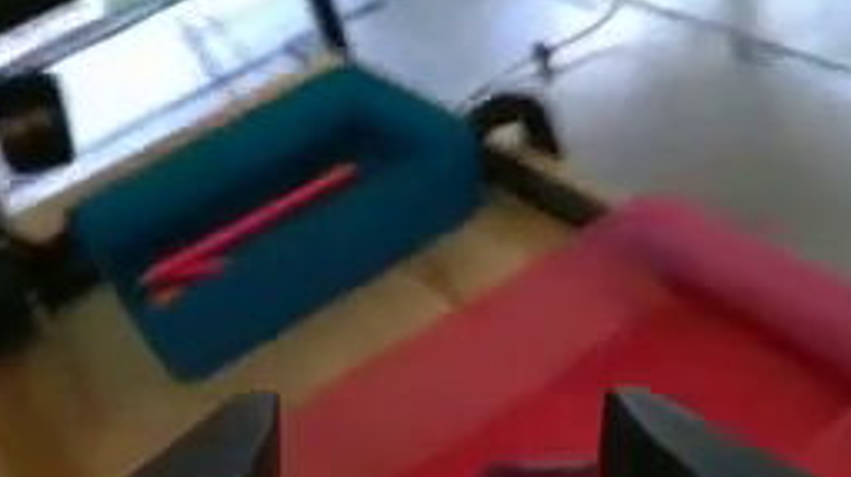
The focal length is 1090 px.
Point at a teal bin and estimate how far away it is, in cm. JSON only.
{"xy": [348, 118], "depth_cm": 86.8}
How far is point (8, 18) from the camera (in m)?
1.09
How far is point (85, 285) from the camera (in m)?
0.82
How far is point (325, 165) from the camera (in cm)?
86.5
